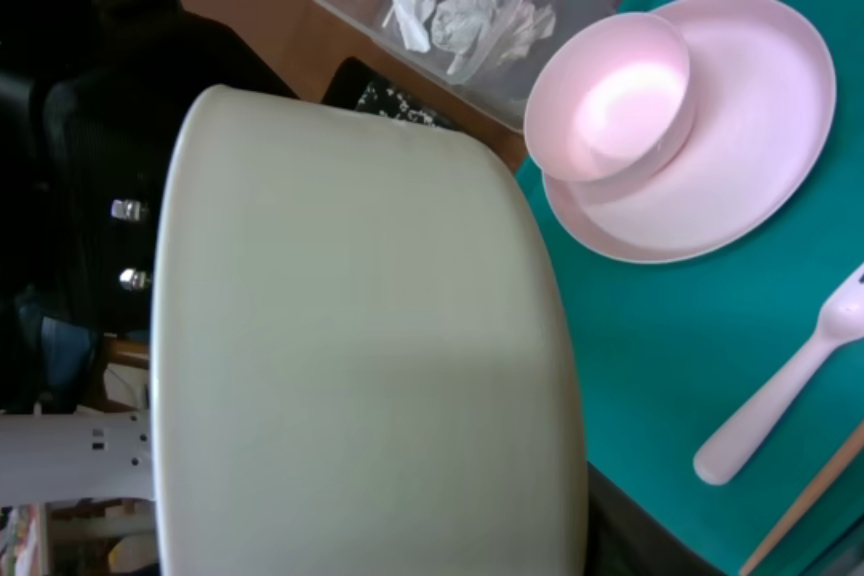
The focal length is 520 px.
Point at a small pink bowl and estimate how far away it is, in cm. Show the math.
Location: (608, 109)
Opposite edges: (528, 101), (692, 101)
Size in the image = 692 - 528 = 164 px
Actual size: about 11.6 cm
Depth = focal length * actual size / size in the image = 520 * 11.6 / 164 = 36.8 cm
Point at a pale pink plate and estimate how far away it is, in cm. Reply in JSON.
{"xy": [741, 167], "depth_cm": 32.0}
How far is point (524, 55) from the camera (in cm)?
46.1
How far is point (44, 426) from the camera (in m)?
0.354
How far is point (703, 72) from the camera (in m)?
0.346
